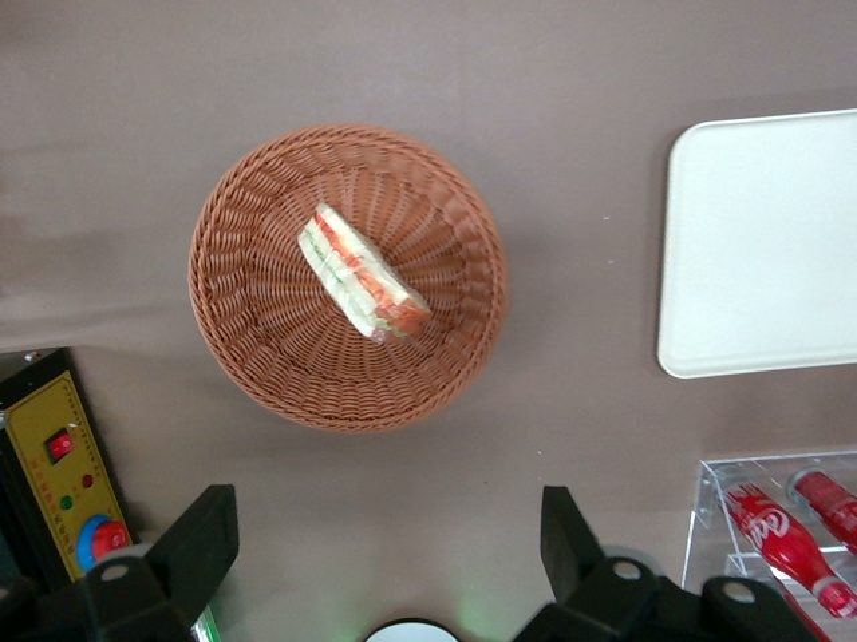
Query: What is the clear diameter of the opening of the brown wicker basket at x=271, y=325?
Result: Approx. 273 millimetres
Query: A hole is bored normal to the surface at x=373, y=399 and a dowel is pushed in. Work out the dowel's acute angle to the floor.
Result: Approx. 30°
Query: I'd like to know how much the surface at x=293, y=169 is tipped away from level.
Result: Approx. 58°
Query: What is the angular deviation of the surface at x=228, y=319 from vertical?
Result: Approx. 27°
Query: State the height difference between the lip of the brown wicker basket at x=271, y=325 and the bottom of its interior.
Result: Approx. 45 millimetres
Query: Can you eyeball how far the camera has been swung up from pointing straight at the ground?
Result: Approx. 18°
